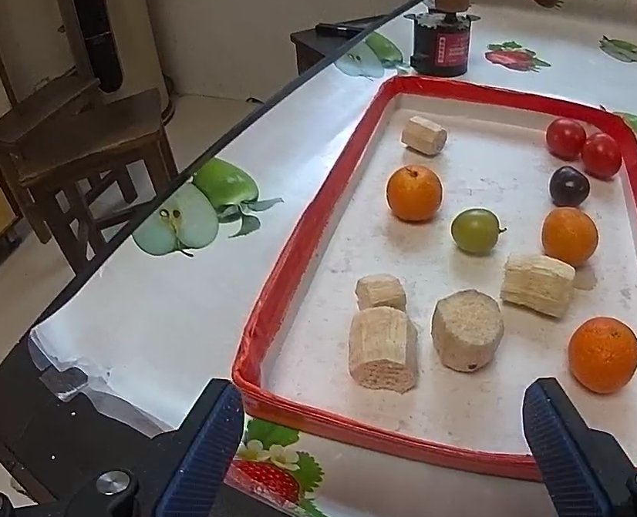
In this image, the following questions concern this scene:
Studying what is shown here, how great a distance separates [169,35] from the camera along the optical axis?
75.85 inches

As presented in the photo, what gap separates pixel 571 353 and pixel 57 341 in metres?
0.255

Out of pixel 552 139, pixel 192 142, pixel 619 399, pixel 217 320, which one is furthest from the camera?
pixel 192 142

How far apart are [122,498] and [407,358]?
0.481ft

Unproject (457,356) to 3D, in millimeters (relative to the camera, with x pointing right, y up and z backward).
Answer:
(61, -44, -201)

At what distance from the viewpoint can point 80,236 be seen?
4.151 ft

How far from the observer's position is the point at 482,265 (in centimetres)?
25.8

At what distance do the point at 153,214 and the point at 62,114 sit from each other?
1.203 metres

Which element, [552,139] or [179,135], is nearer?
[552,139]

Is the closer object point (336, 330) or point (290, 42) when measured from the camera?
point (336, 330)

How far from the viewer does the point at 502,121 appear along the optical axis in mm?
361

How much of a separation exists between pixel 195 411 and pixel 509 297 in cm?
17.9

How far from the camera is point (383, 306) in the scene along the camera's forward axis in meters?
0.222

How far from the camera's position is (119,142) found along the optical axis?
3.193 feet

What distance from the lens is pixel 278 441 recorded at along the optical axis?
19.9cm

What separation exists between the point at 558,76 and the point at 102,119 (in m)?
1.045

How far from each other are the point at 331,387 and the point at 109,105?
117.5 cm

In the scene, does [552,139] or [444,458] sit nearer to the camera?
[444,458]

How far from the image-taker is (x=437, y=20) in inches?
16.21

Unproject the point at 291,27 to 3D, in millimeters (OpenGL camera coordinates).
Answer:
(-122, 878, -1663)

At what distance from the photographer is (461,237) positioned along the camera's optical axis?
257mm

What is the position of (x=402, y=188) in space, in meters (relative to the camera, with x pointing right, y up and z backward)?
(0.049, 0.041, -0.275)

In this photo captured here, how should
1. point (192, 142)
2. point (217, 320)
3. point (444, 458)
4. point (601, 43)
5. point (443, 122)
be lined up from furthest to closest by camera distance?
1. point (192, 142)
2. point (601, 43)
3. point (443, 122)
4. point (217, 320)
5. point (444, 458)
